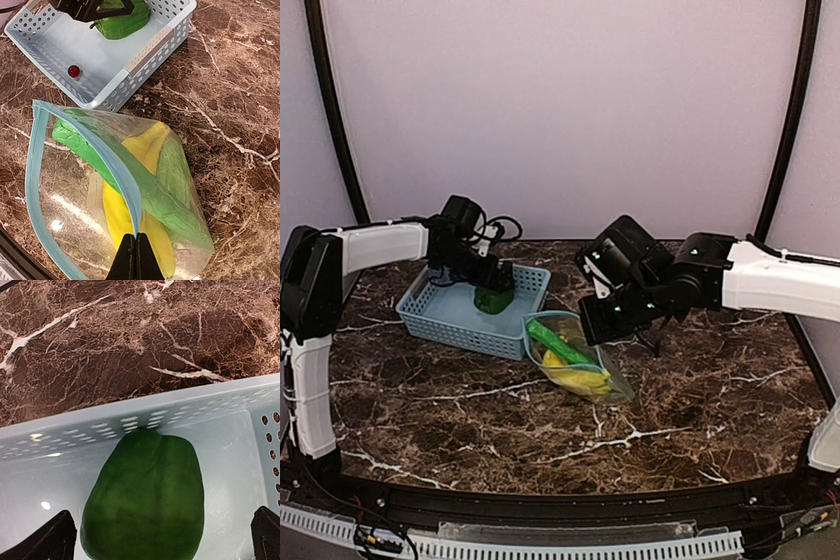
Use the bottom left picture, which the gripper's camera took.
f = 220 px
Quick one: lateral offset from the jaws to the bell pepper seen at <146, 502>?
left: 0.9 centimetres
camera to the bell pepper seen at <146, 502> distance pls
9.9 centimetres
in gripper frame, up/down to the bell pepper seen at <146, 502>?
up: 0.5 centimetres
